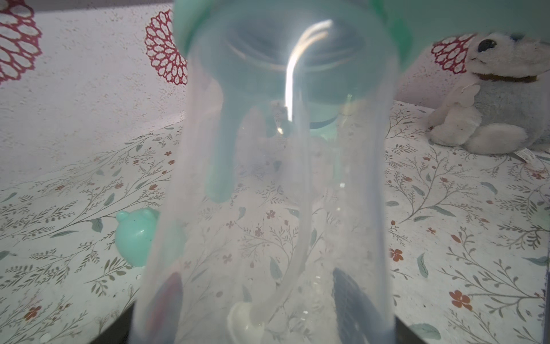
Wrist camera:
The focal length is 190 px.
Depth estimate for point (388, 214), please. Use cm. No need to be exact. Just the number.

29

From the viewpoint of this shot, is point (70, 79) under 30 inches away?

Yes.

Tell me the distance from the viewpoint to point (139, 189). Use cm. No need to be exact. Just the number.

37

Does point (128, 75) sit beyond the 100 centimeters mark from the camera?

No.

